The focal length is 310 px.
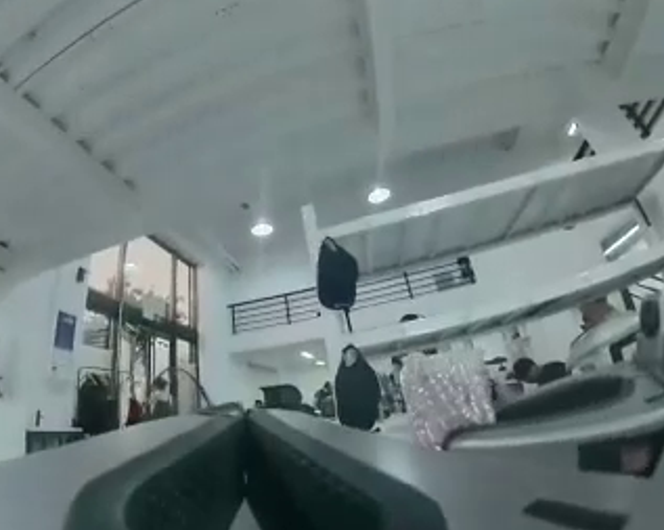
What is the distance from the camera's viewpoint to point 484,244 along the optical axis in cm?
176.8

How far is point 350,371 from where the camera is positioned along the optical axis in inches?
39.33

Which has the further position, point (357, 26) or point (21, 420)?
point (21, 420)

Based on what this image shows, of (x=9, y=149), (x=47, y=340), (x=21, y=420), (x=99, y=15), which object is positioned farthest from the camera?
(x=47, y=340)

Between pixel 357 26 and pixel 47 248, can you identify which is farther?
pixel 47 248

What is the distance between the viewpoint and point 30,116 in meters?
1.162

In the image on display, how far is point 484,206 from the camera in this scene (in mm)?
1326

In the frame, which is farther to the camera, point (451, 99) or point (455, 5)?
point (451, 99)

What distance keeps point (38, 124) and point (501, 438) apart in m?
2.246

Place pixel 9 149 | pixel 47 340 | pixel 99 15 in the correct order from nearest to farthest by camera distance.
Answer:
1. pixel 99 15
2. pixel 9 149
3. pixel 47 340

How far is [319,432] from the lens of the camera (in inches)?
3.70

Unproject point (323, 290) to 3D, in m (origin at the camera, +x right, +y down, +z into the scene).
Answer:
(-0.028, 0.089, 1.127)

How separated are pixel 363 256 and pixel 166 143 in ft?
4.816

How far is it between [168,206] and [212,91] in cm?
101.6

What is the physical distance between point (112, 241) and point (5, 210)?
1017 mm

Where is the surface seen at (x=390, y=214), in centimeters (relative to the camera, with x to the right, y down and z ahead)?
(22.8, -19.2, 124.1)

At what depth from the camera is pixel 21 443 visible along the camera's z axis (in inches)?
67.31

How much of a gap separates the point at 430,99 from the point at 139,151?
1999 millimetres

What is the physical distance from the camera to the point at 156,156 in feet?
6.196

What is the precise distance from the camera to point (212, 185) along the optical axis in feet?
7.457

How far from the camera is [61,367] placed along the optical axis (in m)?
2.526

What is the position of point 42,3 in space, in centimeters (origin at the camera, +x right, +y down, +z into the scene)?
(-120.2, -123.1, 77.0)

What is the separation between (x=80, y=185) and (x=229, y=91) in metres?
1.337
